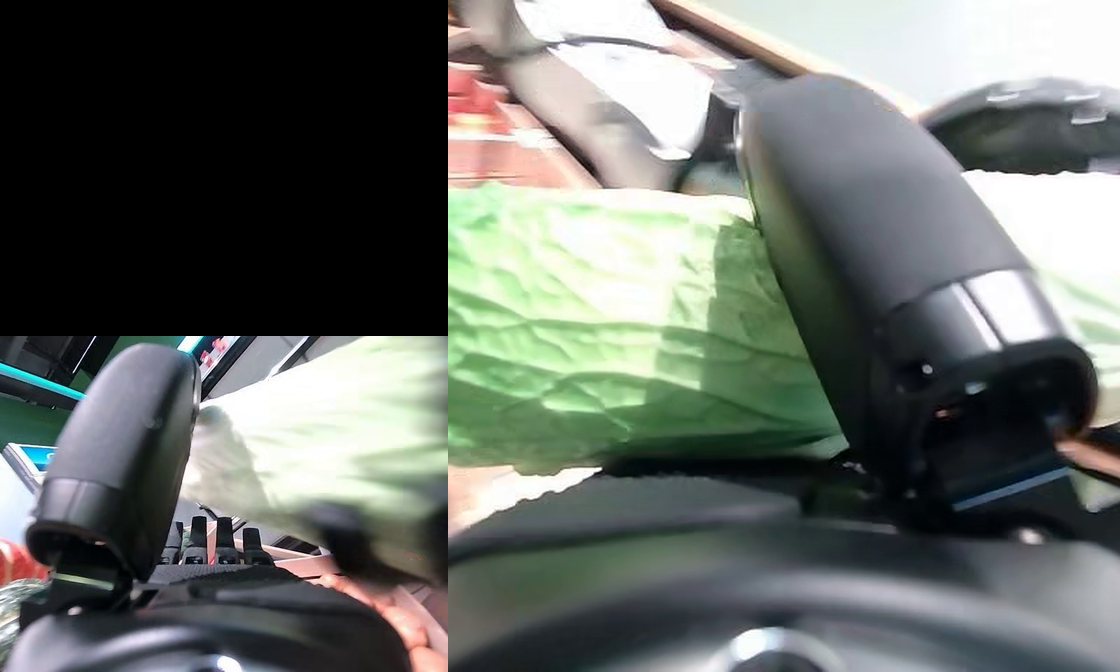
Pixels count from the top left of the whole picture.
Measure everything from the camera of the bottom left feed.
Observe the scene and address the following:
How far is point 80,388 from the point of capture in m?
2.807

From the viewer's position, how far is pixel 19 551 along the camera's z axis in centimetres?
36.7

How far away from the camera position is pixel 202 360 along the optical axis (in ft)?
6.872

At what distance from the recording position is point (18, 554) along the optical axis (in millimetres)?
358

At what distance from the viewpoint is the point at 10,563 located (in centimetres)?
34.3
